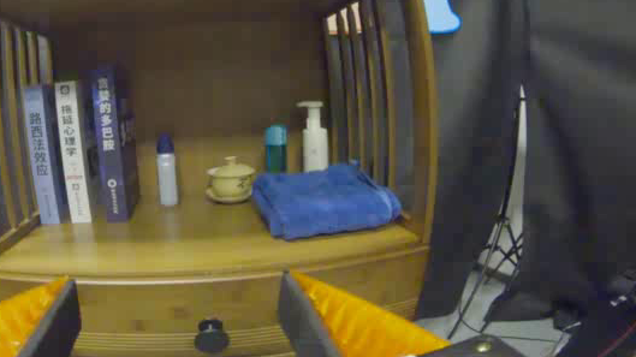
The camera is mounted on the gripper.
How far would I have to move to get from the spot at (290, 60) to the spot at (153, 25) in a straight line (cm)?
approximately 28.5 cm
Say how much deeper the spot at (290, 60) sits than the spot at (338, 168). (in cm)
approximately 10.6 cm
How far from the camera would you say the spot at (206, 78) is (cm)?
approximately 71.8 cm
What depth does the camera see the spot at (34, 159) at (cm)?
approximately 48.9 cm
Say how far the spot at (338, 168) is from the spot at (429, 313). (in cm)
approximately 95.7 cm
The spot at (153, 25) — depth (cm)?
approximately 64.2 cm
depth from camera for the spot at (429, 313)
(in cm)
approximately 131.6 cm
